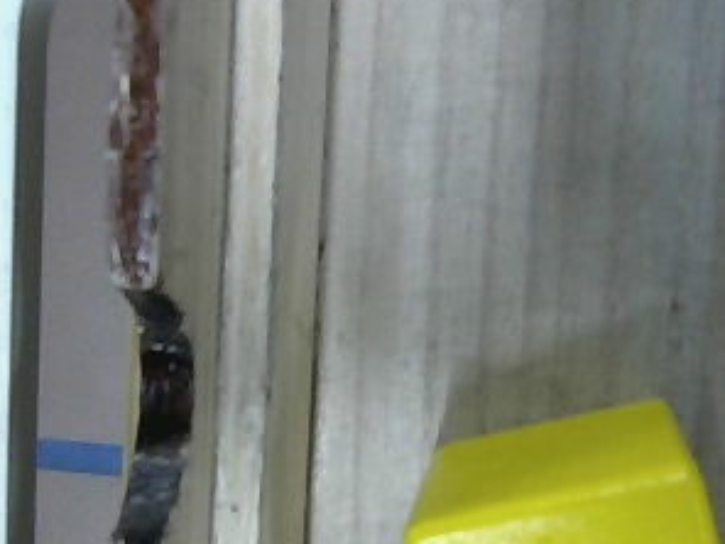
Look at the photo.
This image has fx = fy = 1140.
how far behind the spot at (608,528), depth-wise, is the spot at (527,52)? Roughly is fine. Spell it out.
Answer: four centimetres
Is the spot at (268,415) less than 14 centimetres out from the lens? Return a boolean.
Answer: false
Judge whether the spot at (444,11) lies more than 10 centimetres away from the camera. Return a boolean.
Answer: true
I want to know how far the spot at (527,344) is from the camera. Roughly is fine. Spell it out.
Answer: twenty-two centimetres
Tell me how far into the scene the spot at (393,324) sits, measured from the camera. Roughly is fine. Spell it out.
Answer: twenty-three centimetres
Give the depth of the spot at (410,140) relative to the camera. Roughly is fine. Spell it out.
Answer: twenty-two centimetres
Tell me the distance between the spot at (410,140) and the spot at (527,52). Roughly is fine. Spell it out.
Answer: three centimetres
